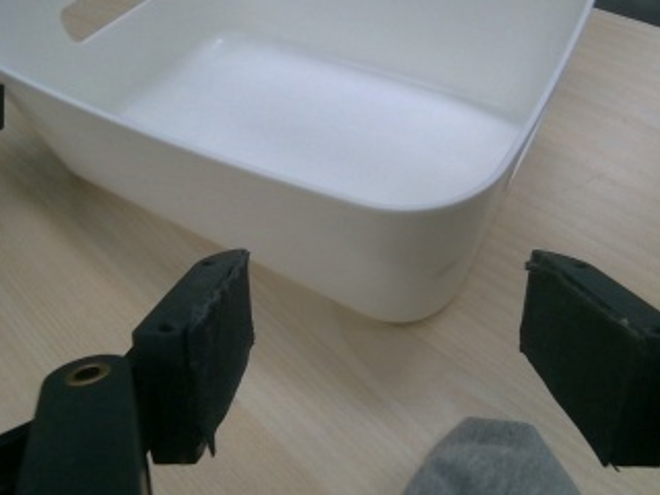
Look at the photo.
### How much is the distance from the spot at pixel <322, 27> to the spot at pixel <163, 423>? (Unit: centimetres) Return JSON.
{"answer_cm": 31.6}

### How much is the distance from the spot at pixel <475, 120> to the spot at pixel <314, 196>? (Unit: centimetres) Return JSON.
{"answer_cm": 18.4}

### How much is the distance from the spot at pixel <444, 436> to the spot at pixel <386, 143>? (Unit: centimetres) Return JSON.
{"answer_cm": 17.5}

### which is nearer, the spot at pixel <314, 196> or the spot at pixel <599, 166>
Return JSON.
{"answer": "spot at pixel <314, 196>"}

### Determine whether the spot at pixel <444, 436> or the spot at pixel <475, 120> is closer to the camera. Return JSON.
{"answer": "spot at pixel <444, 436>"}

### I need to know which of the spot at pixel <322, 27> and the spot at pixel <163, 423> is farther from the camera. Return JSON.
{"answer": "spot at pixel <322, 27>"}

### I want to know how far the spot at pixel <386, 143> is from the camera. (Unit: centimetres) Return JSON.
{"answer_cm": 28.2}

